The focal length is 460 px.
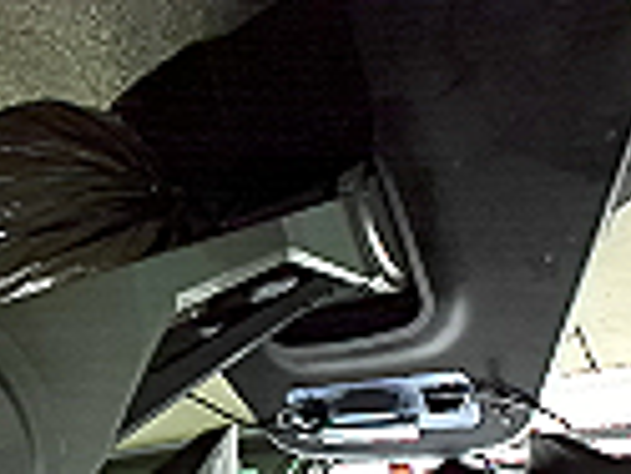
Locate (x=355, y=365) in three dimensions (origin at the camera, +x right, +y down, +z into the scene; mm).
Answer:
(44, 140, 495)

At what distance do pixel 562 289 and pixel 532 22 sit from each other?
229 mm

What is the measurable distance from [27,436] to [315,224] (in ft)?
0.77

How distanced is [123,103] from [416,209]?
1.467 feet

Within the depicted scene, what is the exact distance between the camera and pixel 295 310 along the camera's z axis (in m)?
0.33

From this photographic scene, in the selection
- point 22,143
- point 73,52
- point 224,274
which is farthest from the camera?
point 73,52

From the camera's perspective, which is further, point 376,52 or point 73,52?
point 73,52

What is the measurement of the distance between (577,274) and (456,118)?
173mm

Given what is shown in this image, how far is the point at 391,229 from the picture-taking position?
1.361ft

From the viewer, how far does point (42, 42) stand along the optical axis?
1134 millimetres

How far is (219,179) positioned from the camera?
1.881 ft

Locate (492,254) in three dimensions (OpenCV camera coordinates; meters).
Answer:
(0.160, 0.016, 0.412)

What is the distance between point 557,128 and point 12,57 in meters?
1.35

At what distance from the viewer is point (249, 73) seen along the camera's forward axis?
545 mm

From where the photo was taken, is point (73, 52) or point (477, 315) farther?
point (73, 52)

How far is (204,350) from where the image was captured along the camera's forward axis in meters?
0.25

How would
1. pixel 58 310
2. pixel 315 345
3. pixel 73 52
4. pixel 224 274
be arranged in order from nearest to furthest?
pixel 58 310 < pixel 224 274 < pixel 315 345 < pixel 73 52

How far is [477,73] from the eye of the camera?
0.41m

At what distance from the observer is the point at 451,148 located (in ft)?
1.39

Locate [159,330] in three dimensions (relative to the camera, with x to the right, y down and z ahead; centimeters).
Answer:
(-7.4, 4.4, 21.7)

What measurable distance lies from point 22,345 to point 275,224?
0.577 ft

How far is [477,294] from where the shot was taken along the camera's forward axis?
42.2cm

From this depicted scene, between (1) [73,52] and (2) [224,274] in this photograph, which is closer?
(2) [224,274]
